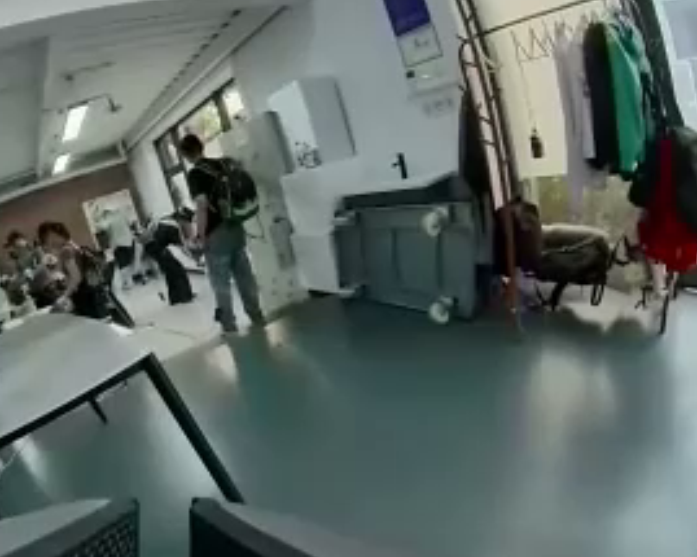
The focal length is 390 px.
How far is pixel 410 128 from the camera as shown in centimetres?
283.7

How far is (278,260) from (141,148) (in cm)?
259.2

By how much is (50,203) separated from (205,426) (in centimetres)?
406.4

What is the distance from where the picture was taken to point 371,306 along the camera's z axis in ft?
9.73

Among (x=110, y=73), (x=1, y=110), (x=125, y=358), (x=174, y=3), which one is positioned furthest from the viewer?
(x=110, y=73)

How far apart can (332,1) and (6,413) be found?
329.2 cm

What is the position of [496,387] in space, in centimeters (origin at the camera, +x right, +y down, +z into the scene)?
(65.9, 45.1, 177.9)

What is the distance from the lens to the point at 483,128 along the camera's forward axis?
2467 millimetres

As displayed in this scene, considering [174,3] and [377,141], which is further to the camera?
[377,141]

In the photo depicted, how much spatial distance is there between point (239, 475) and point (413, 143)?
7.890ft

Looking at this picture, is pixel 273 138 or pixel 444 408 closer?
pixel 444 408

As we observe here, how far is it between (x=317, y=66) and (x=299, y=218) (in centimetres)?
127.8

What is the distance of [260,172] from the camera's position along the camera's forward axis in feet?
11.33

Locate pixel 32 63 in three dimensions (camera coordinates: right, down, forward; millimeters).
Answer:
(-2311, -1874, 2254)

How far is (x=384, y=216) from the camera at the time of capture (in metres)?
2.75

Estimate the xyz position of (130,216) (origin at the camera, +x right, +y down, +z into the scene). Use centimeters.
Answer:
(-270.8, -87.6, 448.7)

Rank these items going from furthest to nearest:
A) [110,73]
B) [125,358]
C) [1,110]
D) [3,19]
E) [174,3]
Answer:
[110,73] → [1,110] → [174,3] → [3,19] → [125,358]

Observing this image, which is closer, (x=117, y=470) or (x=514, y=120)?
(x=117, y=470)

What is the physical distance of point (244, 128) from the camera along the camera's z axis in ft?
11.02

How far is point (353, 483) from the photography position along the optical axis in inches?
52.51

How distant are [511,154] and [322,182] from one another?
129.8 centimetres

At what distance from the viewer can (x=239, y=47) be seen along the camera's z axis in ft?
11.95

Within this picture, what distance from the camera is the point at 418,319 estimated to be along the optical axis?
8.464 feet
